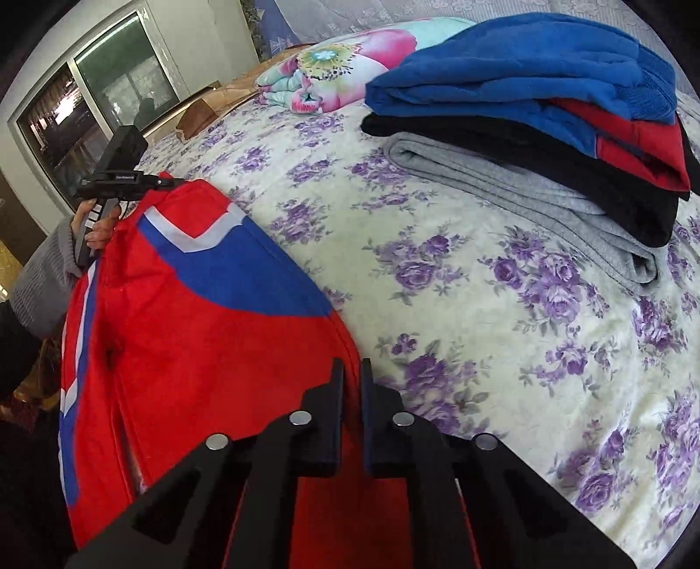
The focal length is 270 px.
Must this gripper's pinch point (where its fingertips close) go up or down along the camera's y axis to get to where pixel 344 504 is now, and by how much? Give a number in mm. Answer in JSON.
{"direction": "down", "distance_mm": 49}

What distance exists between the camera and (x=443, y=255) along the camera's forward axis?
0.480 feet

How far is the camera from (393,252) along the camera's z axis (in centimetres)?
15.7

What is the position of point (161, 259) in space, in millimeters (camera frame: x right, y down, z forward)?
(-183, -37, 210)

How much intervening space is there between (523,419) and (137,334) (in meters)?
0.264

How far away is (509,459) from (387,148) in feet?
0.760

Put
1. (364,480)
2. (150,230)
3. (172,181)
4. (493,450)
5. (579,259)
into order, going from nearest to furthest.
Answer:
(493,450) → (364,480) → (579,259) → (150,230) → (172,181)

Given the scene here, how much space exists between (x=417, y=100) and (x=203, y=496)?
22.6cm

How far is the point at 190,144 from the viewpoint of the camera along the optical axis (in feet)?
1.575

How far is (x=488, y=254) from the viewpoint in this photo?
13.9 centimetres

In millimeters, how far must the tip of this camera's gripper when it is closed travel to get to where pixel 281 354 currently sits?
39

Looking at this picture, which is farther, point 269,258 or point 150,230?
point 150,230

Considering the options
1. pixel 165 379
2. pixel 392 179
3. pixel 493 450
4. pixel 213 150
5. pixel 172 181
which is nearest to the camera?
pixel 493 450

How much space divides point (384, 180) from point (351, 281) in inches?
4.04

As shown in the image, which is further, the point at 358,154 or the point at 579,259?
the point at 358,154

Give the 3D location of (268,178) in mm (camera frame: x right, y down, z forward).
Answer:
(-86, -124, 251)

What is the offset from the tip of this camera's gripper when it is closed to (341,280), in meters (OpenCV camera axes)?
(-0.007, -0.047, 0.026)

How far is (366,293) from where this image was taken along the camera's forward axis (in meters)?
0.146

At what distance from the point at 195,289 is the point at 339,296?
0.389 feet

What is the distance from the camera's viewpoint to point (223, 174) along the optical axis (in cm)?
27.5

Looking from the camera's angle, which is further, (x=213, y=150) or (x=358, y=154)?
(x=213, y=150)

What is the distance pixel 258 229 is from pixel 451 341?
15.8cm

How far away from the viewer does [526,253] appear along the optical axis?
13.1cm

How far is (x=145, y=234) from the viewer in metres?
0.230

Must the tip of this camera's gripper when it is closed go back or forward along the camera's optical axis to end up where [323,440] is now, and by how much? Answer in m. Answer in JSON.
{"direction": "back", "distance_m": 0.059}

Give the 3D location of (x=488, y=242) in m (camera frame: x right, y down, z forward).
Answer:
(0.081, -0.033, 0.142)

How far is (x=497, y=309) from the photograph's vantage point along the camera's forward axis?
0.120 meters
